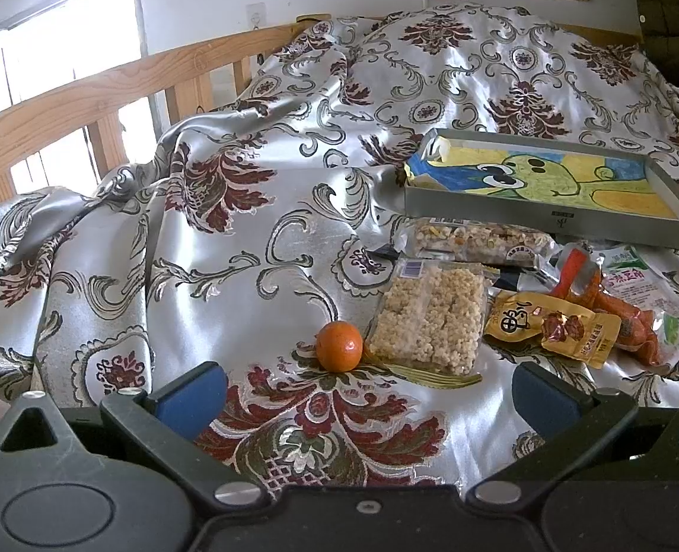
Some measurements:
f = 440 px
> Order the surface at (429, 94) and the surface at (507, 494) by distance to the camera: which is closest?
the surface at (507, 494)
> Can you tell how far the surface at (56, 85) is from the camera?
157.2 centimeters
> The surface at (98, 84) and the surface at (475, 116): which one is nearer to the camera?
the surface at (98, 84)
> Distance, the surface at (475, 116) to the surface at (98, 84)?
60.2 centimeters
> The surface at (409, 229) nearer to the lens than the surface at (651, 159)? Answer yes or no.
yes
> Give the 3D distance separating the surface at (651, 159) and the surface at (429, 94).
41.8 centimeters
